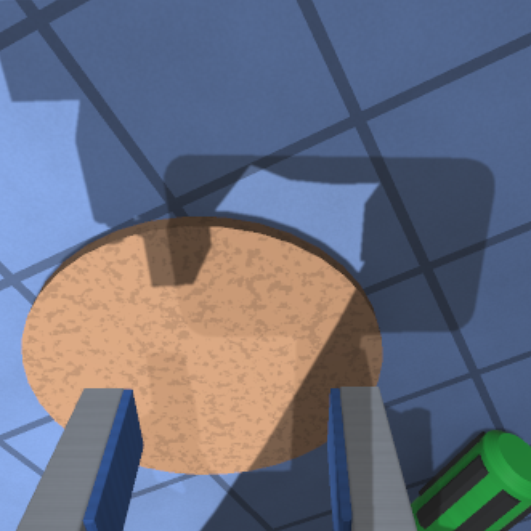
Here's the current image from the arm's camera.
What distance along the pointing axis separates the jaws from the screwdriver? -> 2.5 cm
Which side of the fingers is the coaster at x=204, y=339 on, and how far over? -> 1.1 cm left
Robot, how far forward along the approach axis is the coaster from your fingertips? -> 3.4 cm
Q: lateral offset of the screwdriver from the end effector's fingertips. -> 6.5 cm right
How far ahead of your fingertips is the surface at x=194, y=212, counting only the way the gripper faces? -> 3.7 cm
